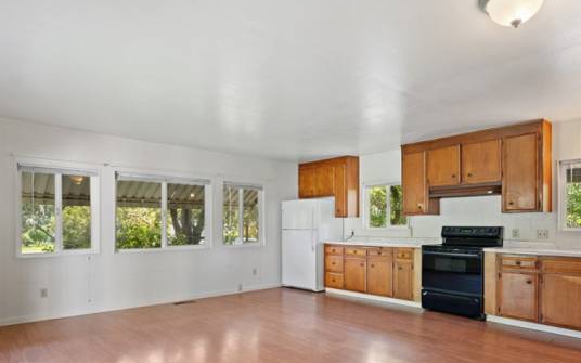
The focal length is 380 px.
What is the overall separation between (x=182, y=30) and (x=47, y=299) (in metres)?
3.97

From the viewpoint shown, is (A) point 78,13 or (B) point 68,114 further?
(B) point 68,114

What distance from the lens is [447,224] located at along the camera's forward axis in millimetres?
5666

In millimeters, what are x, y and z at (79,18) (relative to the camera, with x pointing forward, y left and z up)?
(2341, 1289, 979)

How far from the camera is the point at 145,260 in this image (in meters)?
5.45

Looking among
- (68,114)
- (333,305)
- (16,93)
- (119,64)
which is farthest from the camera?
(333,305)

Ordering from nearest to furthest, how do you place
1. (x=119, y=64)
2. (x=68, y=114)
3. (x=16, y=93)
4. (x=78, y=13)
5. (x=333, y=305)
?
(x=78, y=13)
(x=119, y=64)
(x=16, y=93)
(x=68, y=114)
(x=333, y=305)

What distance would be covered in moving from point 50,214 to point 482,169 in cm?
569

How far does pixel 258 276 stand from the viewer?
687cm

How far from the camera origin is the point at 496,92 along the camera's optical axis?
3748mm

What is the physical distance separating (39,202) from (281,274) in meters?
4.26

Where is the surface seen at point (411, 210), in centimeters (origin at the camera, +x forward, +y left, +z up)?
(583, -184, -47)

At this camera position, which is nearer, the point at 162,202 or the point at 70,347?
the point at 70,347

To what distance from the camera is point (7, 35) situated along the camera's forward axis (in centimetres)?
251

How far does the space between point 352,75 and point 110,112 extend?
108 inches

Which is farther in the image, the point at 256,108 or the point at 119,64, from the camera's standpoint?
the point at 256,108

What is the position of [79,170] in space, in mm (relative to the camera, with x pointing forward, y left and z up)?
(4977, 2837, 130)

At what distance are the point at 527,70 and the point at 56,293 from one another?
221 inches

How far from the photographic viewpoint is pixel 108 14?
7.56 feet

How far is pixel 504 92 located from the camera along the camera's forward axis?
375 cm

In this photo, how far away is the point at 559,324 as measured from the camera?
4093mm

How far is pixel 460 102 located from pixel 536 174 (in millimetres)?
1534

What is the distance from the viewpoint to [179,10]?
2.27 m
